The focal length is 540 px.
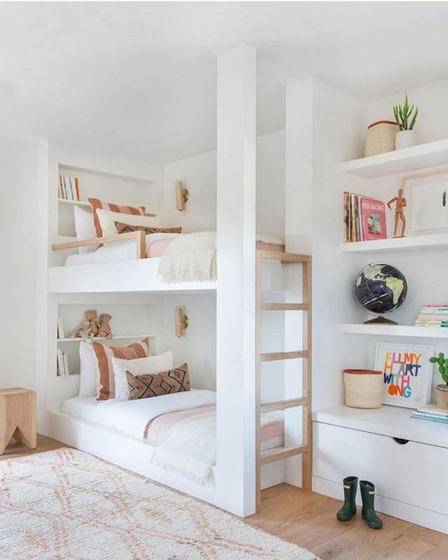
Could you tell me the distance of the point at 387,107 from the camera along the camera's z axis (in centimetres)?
331

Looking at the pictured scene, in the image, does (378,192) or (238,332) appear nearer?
(238,332)

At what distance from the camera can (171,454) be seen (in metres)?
2.97

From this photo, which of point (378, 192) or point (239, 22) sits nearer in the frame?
point (239, 22)

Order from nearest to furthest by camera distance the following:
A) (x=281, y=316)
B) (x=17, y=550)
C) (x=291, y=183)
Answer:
(x=17, y=550) → (x=291, y=183) → (x=281, y=316)

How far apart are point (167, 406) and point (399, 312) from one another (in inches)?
63.1

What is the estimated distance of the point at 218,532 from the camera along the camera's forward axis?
2.41 metres

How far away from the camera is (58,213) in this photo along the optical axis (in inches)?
175

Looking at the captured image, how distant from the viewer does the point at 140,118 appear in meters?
3.72

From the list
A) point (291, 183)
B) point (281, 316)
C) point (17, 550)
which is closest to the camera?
point (17, 550)

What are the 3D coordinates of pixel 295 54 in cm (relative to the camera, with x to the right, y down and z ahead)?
(36, -115, 274)

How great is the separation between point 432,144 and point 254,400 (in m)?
1.63

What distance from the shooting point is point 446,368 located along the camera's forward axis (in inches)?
111

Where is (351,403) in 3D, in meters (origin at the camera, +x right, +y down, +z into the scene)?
(0.74, 0.71, 3.09)

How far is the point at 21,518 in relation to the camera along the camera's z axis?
2590 millimetres

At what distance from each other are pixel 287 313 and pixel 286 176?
31.8 inches

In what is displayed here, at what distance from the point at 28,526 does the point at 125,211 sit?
264 cm

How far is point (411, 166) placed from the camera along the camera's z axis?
3.12 meters

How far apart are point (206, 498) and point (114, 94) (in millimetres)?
2395

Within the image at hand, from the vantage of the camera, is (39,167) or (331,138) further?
(39,167)

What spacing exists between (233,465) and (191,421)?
1.82 feet

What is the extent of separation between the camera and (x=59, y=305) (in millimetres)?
4438

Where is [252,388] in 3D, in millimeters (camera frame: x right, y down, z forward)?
(141, 542, 2676)
